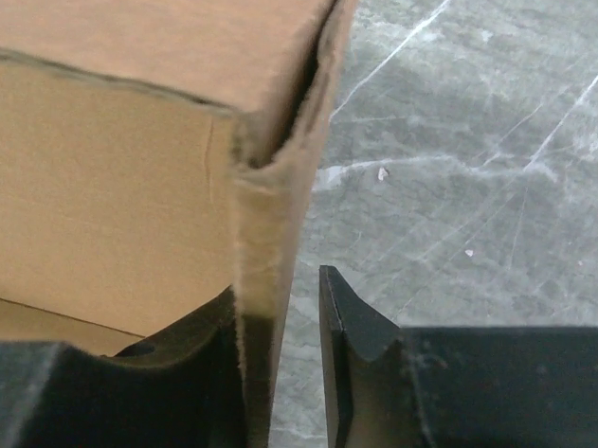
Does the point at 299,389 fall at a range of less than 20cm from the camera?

No.

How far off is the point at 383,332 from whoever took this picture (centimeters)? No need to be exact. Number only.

8

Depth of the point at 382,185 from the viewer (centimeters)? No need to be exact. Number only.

27

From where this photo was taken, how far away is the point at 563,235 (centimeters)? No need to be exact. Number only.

27

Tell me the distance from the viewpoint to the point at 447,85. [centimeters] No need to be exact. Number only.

27

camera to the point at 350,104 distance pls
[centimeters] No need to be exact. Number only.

27

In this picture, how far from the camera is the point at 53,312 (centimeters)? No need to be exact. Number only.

22

